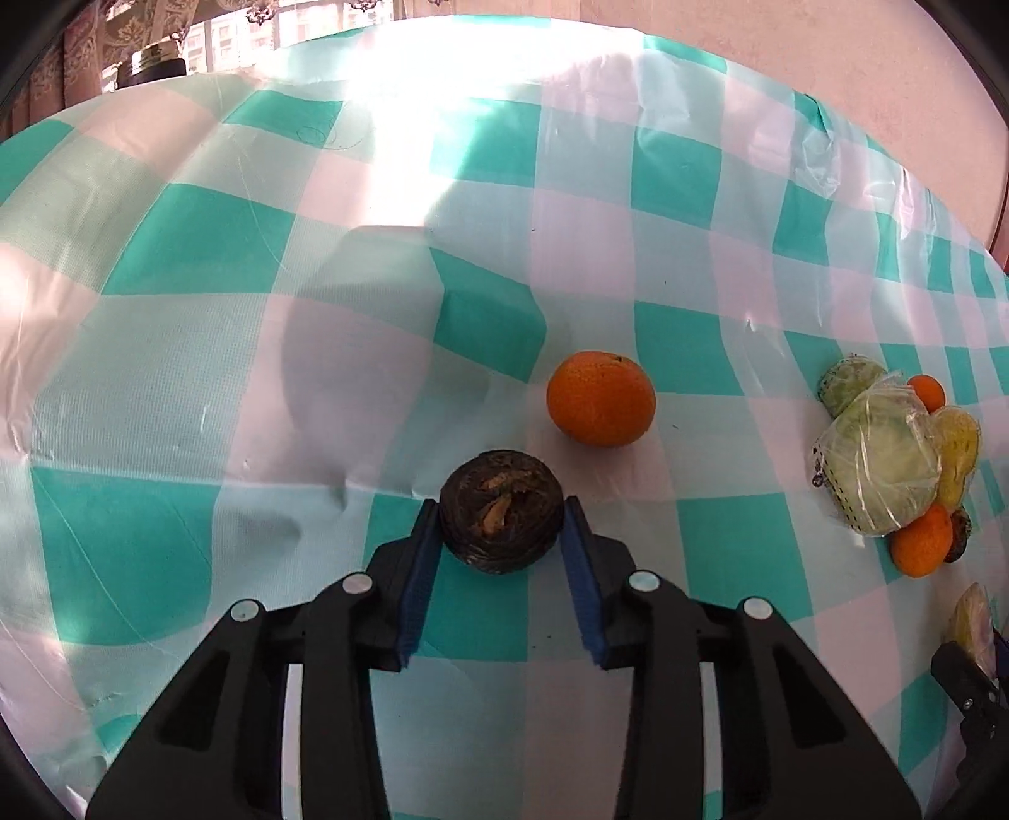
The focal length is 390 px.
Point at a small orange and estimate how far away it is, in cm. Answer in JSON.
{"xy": [601, 399], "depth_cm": 13.7}
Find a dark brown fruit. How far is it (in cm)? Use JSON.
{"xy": [502, 515], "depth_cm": 10.9}
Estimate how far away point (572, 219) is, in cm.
17.4
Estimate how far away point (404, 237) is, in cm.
13.7
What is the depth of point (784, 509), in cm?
13.3
